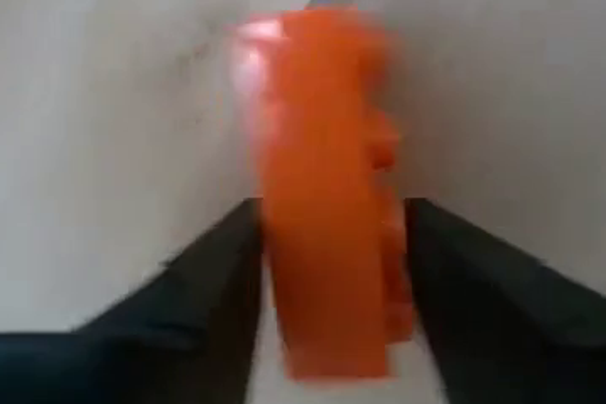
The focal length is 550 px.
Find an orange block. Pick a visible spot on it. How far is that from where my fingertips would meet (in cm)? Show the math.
Where the fingertips would meet: at (332, 226), depth: about 11.0 cm
Orange block: at (308, 54), depth: about 9.0 cm
Forward = object depth - fingertip depth = 9.0 - 11.0 = -2.0 cm
Right of the fingertips: about -0.6 cm
Down from the fingertips: about -3.1 cm
Distance = sqrt(forward^2 + right^2 + down^2) = sqrt((-2.0)^2 + (-0.6)^2 + (-3.1)^2) = 3.7 cm
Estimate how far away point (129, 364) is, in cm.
4.0
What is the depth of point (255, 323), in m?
0.09
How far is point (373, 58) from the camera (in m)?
0.09
